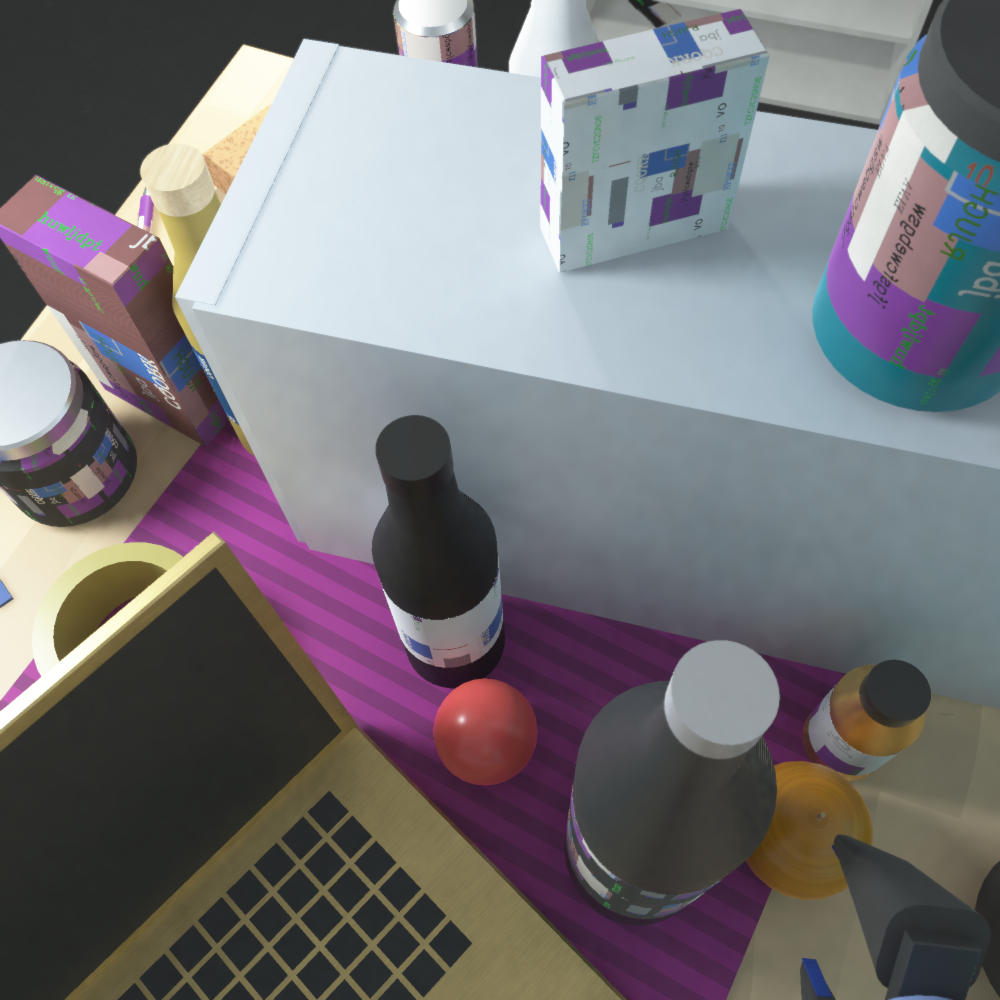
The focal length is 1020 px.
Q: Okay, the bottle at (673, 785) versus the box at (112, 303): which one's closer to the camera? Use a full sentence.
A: From the camera's viewpoint, the closer of the bottle at (673, 785) and the box at (112, 303) is the bottle.
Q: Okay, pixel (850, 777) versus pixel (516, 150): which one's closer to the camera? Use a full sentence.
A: From the camera's viewpoint, the closer of pixel (850, 777) and pixel (516, 150) is pixel (516, 150).
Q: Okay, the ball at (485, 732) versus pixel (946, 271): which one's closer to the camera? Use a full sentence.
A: From the camera's viewpoint, the closer of the ball at (485, 732) and pixel (946, 271) is pixel (946, 271).
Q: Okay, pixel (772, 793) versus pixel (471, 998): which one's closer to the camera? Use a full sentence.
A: From the camera's viewpoint, the closer of pixel (772, 793) and pixel (471, 998) is pixel (772, 793).
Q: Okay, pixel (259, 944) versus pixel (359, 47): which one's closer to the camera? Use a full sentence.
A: From the camera's viewpoint, the closer of pixel (259, 944) and pixel (359, 47) is pixel (259, 944).
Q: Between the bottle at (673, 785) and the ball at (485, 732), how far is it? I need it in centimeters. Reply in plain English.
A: Straight-line distance, the ball at (485, 732) to the bottle at (673, 785): 20.7 centimetres.
